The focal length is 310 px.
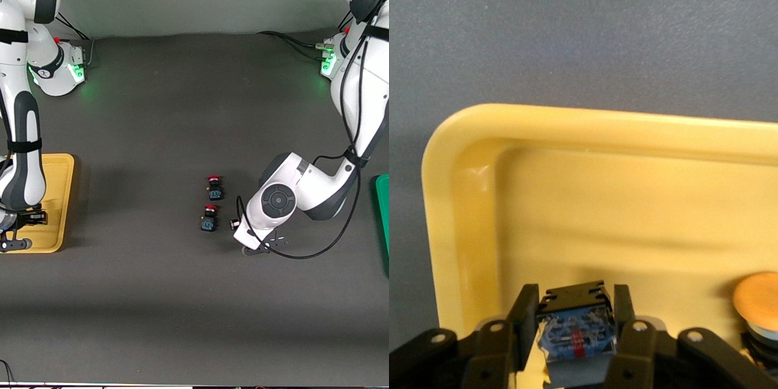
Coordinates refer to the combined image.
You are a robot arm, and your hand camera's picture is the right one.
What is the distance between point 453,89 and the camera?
6.45 inches

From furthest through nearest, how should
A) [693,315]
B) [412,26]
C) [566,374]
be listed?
[693,315]
[412,26]
[566,374]

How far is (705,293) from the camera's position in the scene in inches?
7.37

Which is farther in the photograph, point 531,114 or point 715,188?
point 715,188

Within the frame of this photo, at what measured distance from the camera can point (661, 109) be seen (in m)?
0.16

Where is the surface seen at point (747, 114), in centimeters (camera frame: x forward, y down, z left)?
(15.5, -4.0, -8.3)

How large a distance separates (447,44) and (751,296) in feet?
0.68

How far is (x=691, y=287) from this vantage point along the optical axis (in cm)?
18.7

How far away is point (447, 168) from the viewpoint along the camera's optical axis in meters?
0.14

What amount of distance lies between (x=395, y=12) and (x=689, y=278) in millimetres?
211

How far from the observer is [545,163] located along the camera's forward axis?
17.0 centimetres

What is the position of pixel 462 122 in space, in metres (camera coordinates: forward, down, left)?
(0.138, -0.031, 0.053)

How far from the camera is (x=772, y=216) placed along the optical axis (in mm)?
170

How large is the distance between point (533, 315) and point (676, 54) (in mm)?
142

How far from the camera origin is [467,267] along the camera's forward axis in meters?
0.17

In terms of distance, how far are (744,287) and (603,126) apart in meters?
0.12

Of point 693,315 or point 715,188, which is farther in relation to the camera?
point 693,315
